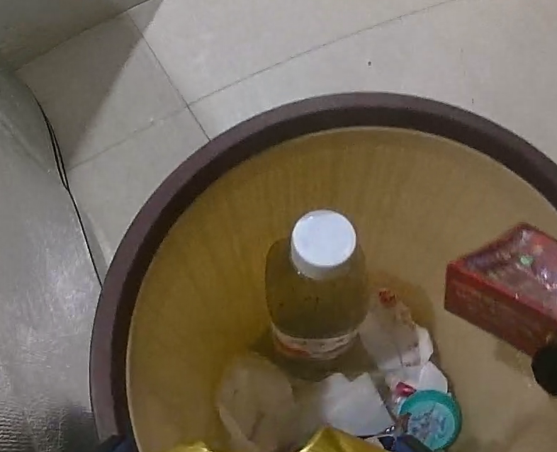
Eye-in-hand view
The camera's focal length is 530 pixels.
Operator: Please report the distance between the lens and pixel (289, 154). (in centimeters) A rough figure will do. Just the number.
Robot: 25
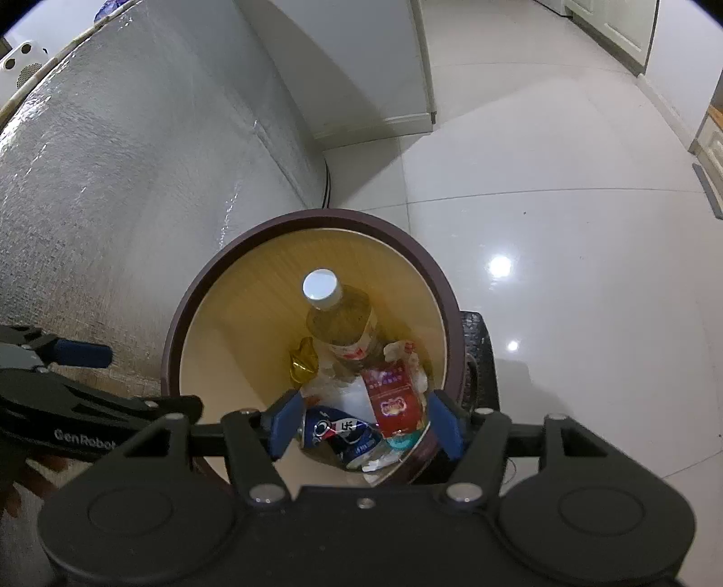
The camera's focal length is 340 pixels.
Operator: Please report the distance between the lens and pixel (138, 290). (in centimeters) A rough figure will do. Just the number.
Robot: 32
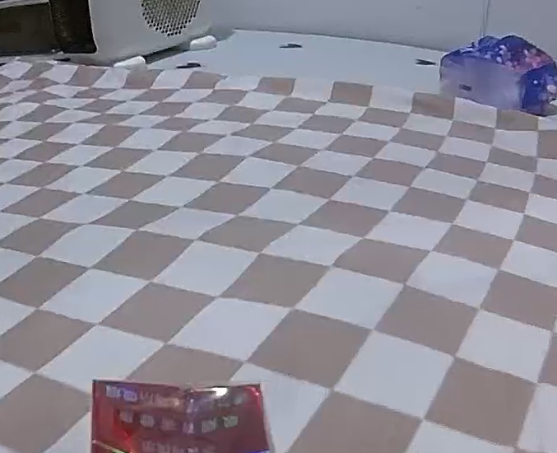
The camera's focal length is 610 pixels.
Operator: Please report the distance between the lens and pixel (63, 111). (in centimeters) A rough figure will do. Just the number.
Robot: 57
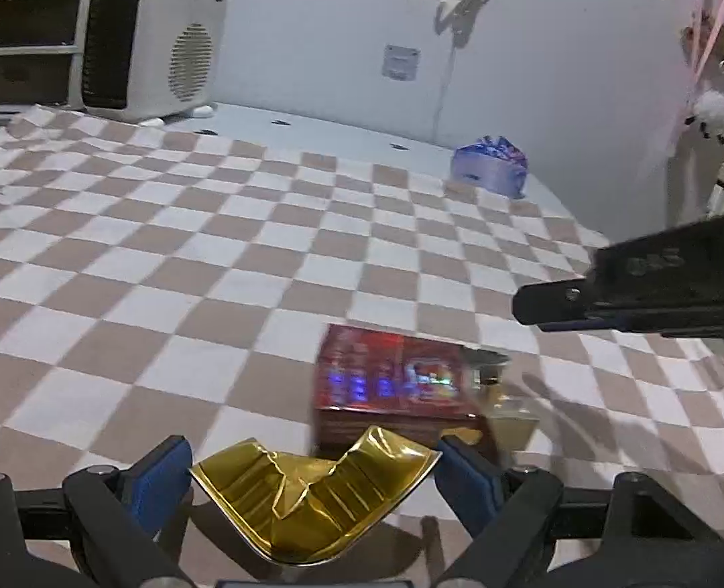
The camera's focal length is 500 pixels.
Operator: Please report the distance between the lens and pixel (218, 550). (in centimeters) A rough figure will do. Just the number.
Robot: 14
